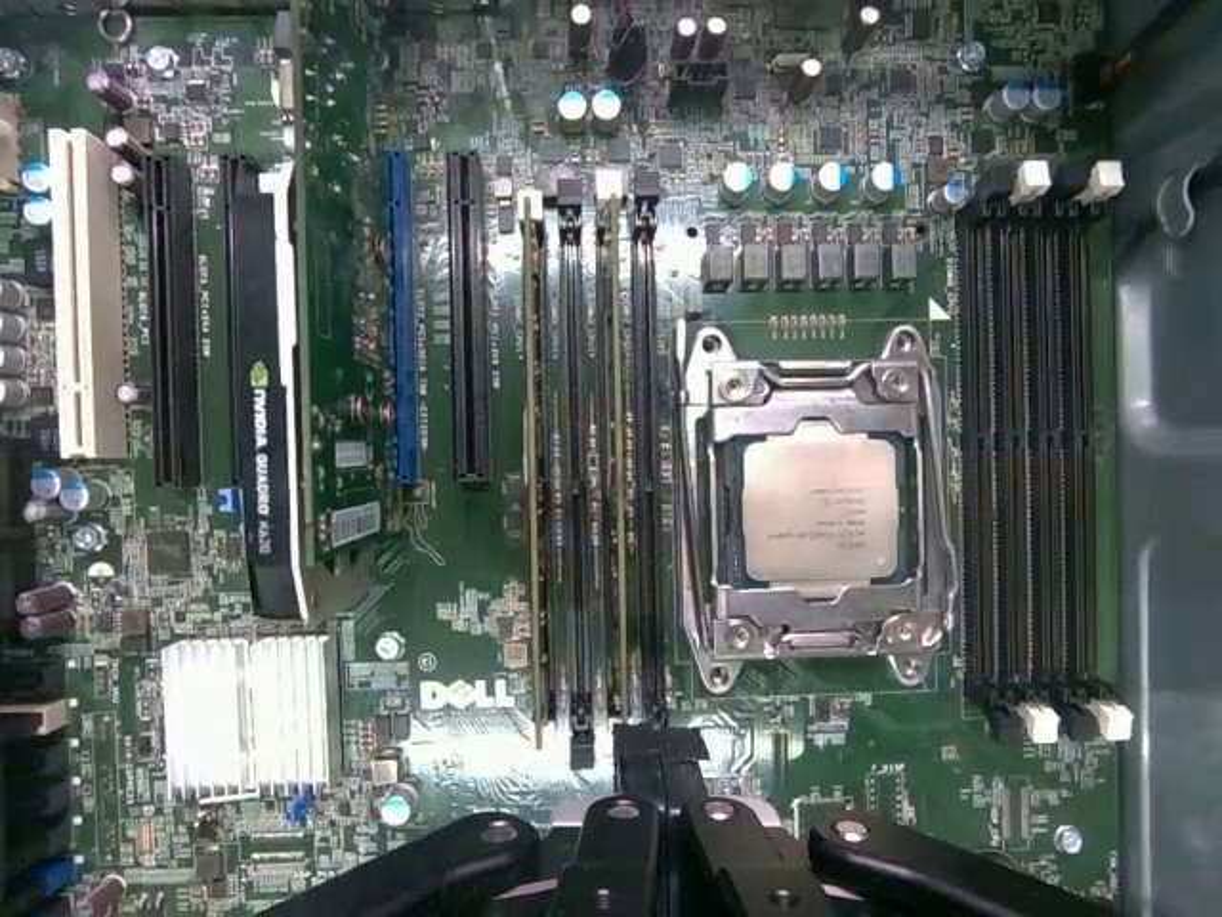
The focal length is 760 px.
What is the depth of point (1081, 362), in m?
0.215
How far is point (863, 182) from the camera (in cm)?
21.4
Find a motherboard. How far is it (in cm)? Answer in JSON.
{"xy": [506, 381], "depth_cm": 21.3}
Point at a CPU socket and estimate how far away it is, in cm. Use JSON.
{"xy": [816, 553], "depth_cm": 21.0}
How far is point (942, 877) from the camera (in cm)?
9.6
